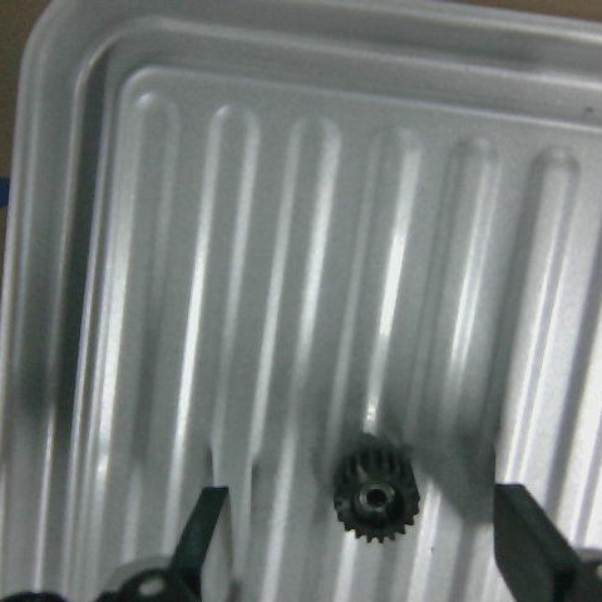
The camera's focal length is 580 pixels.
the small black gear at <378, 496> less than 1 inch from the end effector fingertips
Yes.
